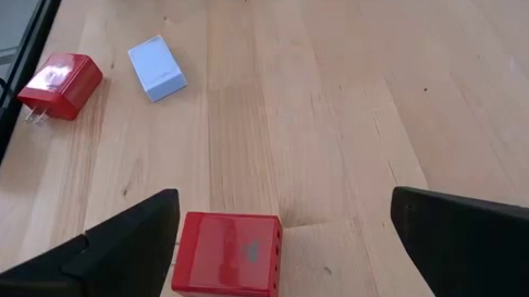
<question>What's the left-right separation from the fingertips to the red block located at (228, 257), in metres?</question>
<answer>Left: 0.027 metres</answer>
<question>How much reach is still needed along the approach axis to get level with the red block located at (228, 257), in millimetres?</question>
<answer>62 millimetres</answer>
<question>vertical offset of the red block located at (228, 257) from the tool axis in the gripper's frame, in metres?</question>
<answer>Down: 0.069 metres</answer>
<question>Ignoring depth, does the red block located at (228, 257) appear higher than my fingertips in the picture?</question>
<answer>No</answer>
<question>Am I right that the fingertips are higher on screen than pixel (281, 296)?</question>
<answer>Yes</answer>
